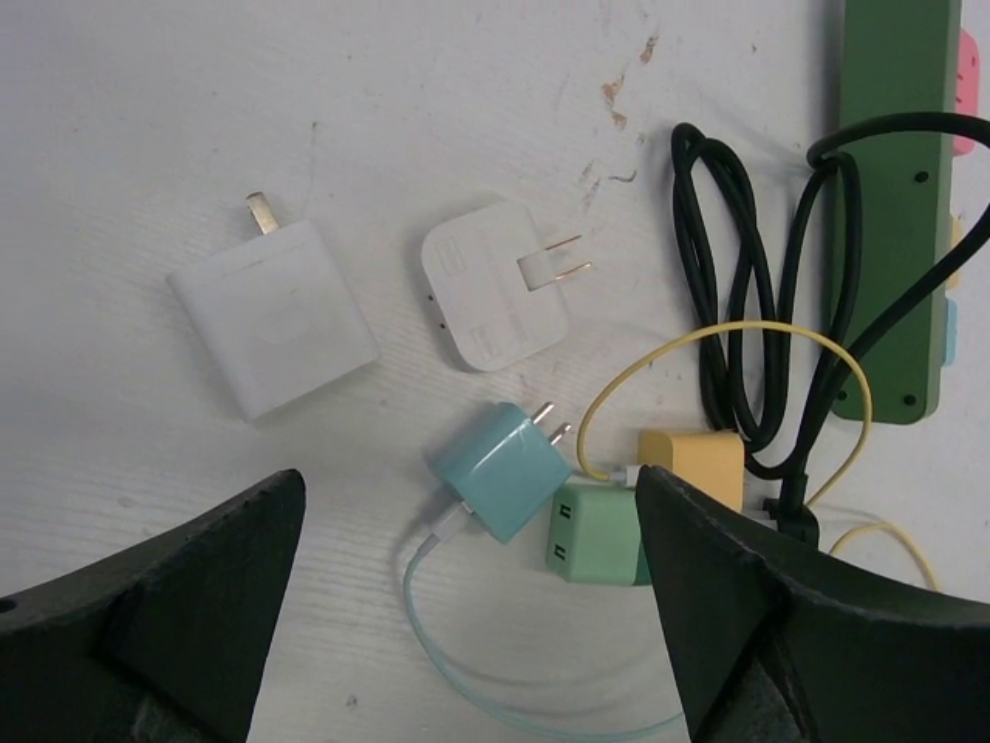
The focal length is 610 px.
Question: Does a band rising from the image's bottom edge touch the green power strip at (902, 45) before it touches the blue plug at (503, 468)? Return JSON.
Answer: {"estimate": "no"}

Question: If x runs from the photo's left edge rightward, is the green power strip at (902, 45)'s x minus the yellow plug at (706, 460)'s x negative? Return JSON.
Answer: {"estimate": "no"}

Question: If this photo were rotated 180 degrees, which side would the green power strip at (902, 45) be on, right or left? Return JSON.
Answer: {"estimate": "left"}

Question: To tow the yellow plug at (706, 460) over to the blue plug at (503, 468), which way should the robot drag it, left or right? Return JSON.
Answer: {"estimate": "left"}

